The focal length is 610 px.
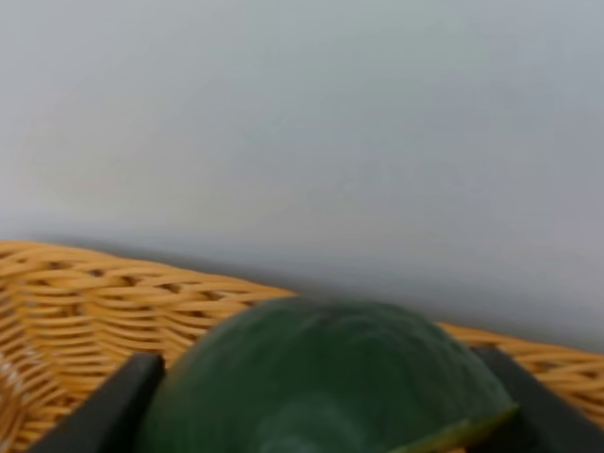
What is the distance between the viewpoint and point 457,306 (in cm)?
22.6

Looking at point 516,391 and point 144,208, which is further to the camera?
point 144,208

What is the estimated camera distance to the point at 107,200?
0.24 meters

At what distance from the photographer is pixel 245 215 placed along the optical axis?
8.84 inches

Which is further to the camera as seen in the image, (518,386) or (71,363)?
(71,363)

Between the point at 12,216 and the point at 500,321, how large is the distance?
0.20m

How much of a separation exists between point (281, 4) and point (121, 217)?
0.340ft

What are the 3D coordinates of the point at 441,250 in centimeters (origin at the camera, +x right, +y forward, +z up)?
(4.9, 21.5, -0.8)

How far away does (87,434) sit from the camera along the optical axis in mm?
99

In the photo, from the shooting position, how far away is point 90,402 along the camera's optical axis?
0.10 meters

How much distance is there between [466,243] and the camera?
0.697ft

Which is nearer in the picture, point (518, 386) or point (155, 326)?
point (518, 386)

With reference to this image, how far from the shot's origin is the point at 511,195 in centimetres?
20.1

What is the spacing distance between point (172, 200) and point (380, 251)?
79mm

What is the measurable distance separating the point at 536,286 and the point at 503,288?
0.01 meters

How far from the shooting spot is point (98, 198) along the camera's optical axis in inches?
9.33

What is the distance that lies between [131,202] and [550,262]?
0.499ft

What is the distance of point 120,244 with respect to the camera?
0.811 ft

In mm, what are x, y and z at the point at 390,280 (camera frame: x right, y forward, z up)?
(32, 226, -20)

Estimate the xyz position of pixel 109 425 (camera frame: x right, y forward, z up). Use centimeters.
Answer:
(-3.2, 10.2, -3.3)

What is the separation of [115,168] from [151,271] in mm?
42
